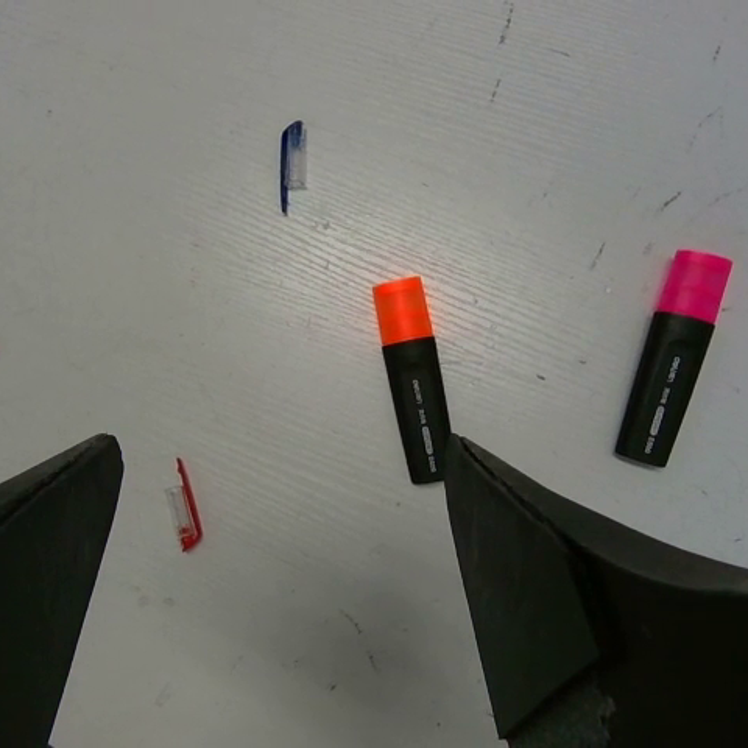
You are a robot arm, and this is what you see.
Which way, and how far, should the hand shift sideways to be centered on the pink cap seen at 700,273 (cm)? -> About 19.4 cm right, I think.
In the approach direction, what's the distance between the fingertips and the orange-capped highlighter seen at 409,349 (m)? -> Approx. 0.128 m.
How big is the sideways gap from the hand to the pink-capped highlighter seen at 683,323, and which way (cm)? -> Looks like 18.6 cm right.
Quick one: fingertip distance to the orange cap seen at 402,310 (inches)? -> Around 7.1 in, I'd say.
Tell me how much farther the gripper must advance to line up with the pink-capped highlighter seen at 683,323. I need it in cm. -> Around 12.5 cm forward.
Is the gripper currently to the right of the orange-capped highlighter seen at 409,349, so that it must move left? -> No.
